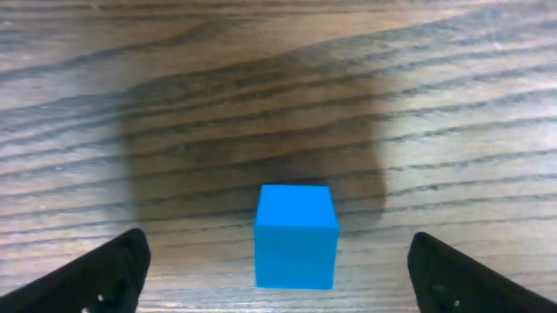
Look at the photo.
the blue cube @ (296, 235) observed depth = 8.3 centimetres
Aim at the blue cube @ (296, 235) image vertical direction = up
